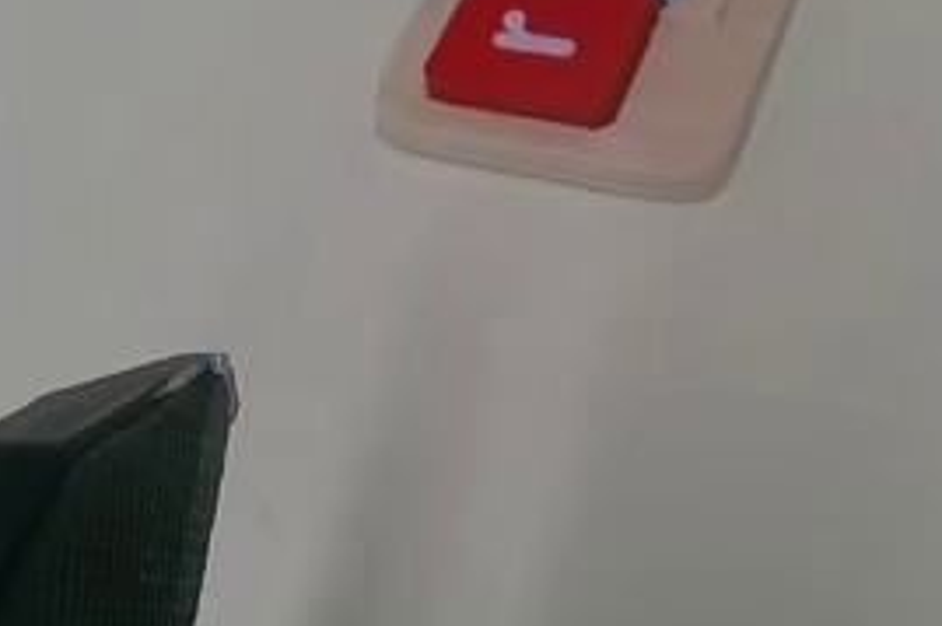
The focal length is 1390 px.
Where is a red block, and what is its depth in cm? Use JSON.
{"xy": [544, 36], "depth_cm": 23.9}
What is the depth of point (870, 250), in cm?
21.1
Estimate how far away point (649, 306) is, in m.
0.211
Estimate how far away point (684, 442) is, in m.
0.196
